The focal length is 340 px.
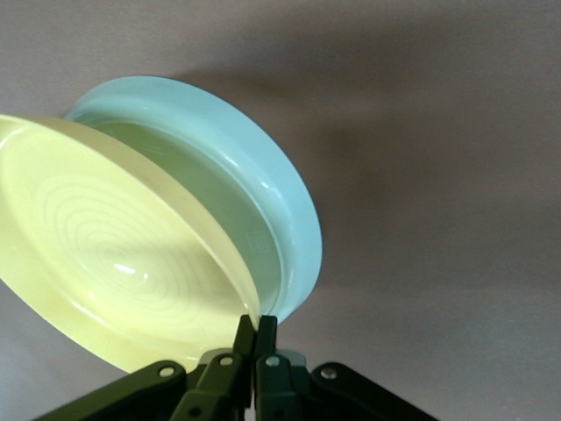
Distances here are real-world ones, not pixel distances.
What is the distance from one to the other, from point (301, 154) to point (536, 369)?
170 millimetres

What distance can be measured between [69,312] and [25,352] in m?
0.32

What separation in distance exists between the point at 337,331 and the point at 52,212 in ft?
0.57

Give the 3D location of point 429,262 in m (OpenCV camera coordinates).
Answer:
(0.073, 0.026, 0.170)

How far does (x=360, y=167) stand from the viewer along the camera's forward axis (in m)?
0.16

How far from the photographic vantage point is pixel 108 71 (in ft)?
0.57

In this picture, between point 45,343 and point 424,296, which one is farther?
point 45,343

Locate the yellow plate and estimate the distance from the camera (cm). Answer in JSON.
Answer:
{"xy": [113, 264], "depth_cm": 17.6}

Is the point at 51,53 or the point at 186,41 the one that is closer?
the point at 186,41

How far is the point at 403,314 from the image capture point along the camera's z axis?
192 mm

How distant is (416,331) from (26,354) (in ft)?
1.56

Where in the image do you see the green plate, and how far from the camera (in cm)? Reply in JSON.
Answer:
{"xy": [254, 202], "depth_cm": 14.5}

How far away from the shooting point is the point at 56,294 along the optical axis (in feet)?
0.64

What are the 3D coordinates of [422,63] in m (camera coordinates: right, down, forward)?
(0.053, -0.056, 0.128)

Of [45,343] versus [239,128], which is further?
[45,343]

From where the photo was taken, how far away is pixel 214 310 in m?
0.17

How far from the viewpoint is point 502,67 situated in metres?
0.12

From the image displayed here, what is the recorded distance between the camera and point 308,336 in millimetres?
226

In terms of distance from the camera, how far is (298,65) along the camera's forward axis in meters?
0.14
